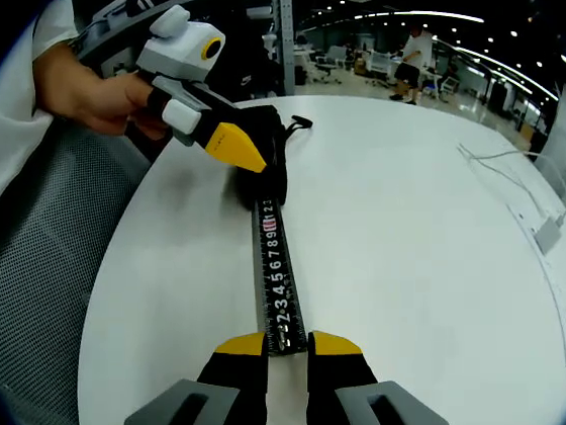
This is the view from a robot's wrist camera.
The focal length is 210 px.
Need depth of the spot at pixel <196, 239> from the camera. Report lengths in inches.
7.6 inches

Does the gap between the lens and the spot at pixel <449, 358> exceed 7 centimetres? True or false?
true

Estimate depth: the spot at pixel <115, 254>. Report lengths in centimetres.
18.3 centimetres

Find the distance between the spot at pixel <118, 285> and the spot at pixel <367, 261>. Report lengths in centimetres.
23.0 centimetres

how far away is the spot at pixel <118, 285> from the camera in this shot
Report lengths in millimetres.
154 millimetres

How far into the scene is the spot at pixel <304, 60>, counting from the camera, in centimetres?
367.6 centimetres

